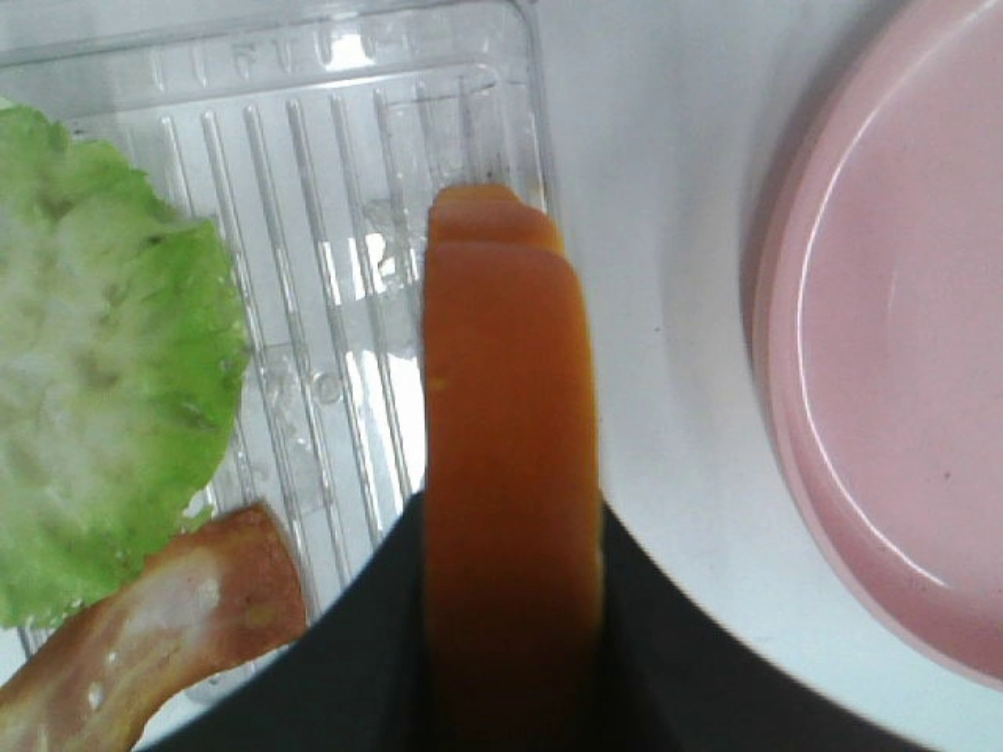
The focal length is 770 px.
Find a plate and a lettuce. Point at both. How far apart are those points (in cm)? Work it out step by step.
Plate: at (879, 325), depth ~ 20.9 cm
Lettuce: at (123, 343), depth ~ 18.9 cm
Gap in the image plane ~ 19.4 cm
Depth gap = 20.9 - 18.9 = 2.0 cm
Straight-line distance = sqrt(gap in the image plane**2 + depth gap**2) = sqrt(19.4**2 + 2.0**2) = 19.5 cm
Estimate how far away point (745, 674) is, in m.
0.070
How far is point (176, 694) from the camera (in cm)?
23.3
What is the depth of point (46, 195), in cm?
17.3
